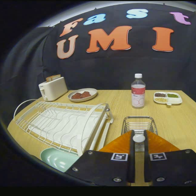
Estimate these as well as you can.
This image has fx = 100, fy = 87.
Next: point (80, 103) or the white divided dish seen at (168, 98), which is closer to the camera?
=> white divided dish seen at (168, 98)
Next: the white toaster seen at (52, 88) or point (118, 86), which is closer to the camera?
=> white toaster seen at (52, 88)
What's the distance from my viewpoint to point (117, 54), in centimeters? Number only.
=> 67.4
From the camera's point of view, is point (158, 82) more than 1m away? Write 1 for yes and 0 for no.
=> 0
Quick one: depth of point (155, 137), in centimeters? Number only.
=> 9.8
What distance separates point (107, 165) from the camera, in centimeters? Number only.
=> 6.0
